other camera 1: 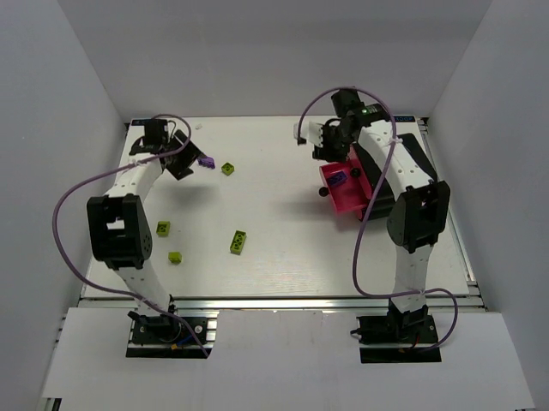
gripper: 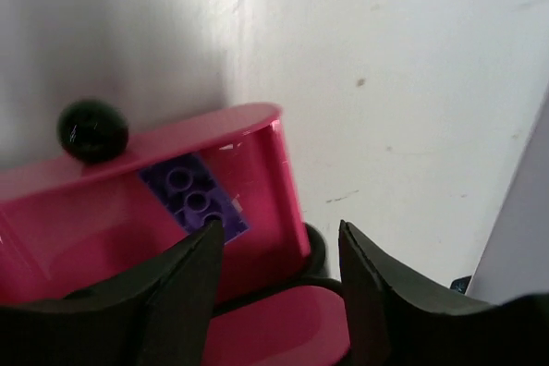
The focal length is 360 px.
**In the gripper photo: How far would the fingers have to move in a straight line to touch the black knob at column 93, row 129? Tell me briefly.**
About 96 mm straight-line.

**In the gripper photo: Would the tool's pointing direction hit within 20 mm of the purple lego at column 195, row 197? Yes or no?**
no

